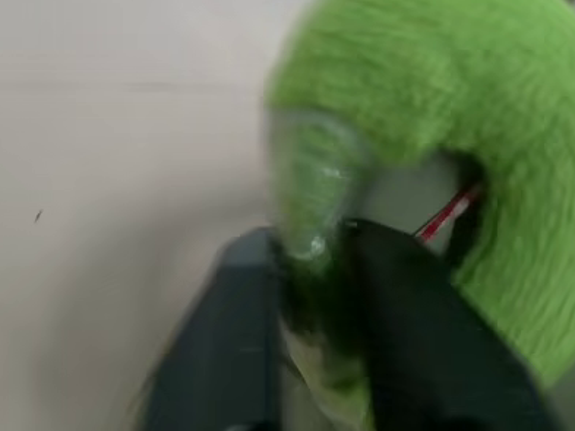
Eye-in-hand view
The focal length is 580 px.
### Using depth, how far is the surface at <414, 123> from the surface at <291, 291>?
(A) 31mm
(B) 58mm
A

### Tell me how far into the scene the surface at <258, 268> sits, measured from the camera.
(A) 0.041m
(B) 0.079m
B

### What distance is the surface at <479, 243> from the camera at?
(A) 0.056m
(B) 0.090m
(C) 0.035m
B

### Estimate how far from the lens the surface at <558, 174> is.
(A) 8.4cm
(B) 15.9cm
A

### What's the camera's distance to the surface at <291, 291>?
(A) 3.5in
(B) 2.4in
A

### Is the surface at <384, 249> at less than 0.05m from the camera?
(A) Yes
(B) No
B

